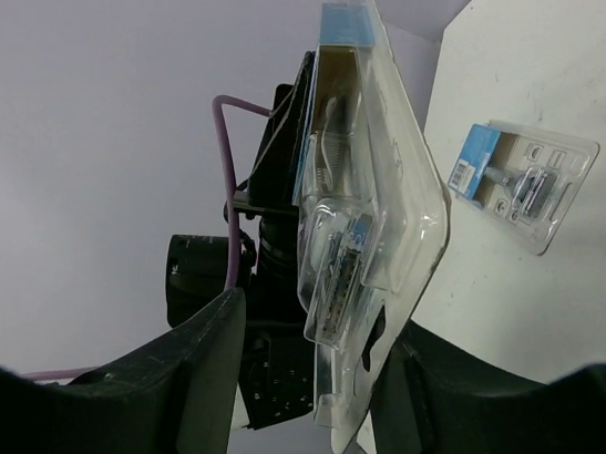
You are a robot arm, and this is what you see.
Does the camera see pixel x=431, y=444 from a shorter distance than pixel x=418, y=94?
Yep

Report the depth value at pixel x=353, y=349. Tell me briefly.
0.124 metres, roughly.

How far is pixel x=116, y=44 from where the picture was taken? Tell me briefly.
0.688 metres from the camera.

What's the depth to pixel x=349, y=309? Tell me briefly.
Approximately 0.125 metres.

How far back from the lens is pixel x=244, y=35? Tell me briefly.
Roughly 0.730 metres from the viewpoint.

